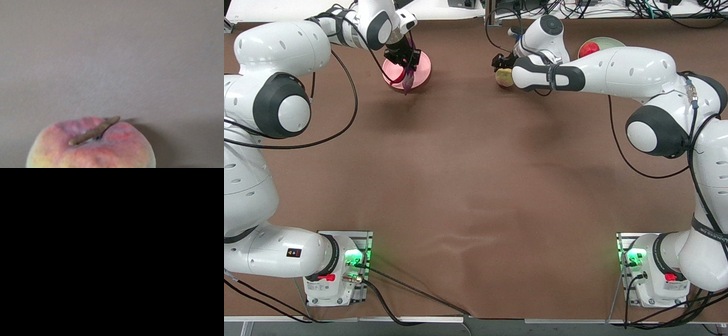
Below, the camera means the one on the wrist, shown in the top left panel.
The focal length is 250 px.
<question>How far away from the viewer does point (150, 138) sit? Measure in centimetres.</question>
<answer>19.2 centimetres</answer>
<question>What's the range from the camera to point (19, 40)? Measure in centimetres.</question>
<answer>23.5 centimetres</answer>
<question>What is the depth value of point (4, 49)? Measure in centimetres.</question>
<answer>23.9 centimetres</answer>
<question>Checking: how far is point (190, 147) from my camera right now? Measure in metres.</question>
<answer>0.182 metres</answer>
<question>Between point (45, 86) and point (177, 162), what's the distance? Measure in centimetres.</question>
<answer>12.5 centimetres</answer>
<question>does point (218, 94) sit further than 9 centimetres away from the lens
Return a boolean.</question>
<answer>true</answer>
